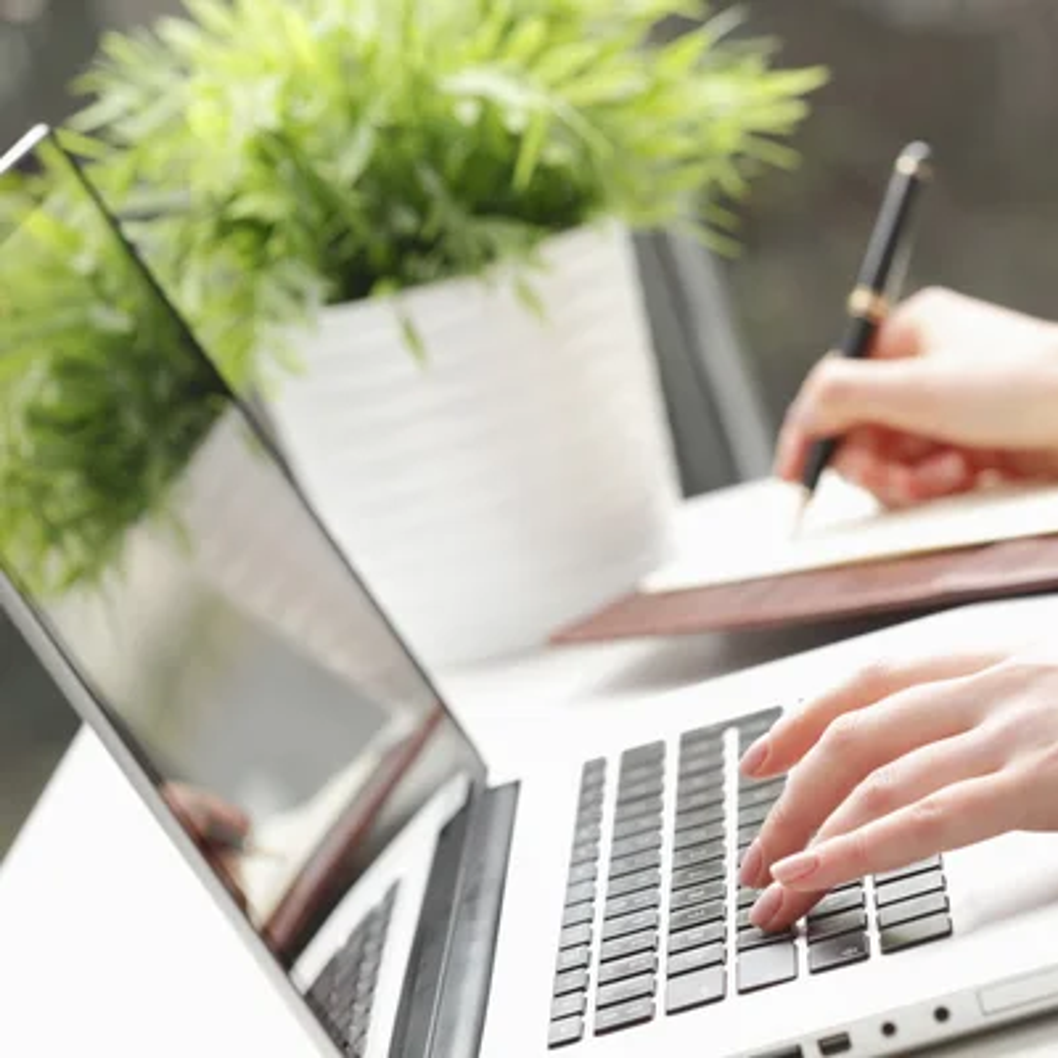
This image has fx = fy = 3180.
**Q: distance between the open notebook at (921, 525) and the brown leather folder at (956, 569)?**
68 mm

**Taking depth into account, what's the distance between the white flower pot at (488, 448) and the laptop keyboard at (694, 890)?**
297 mm

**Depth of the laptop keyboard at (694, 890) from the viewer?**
773 mm

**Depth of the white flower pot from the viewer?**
1037 mm

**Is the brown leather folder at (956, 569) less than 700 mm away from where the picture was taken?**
no

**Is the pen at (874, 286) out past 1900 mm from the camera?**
no

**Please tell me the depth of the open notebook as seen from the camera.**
1001 mm

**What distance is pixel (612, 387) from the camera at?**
1067 mm

